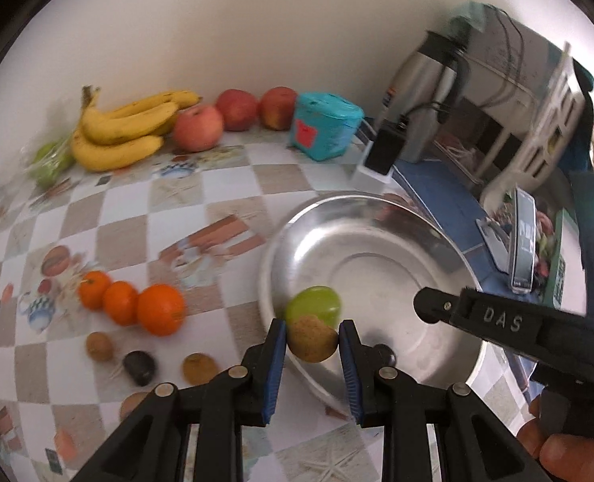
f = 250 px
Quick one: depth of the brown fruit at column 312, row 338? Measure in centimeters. About 11.0 cm.
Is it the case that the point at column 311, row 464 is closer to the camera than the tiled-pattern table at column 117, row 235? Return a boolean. True
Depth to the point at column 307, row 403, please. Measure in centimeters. About 15.6 cm from the camera.
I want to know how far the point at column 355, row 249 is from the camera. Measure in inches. 10.1 in, roughly.
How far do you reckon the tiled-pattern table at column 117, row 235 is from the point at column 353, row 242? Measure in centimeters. 25.7 cm or so.
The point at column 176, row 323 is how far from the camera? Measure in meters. It's about 0.158 m away.
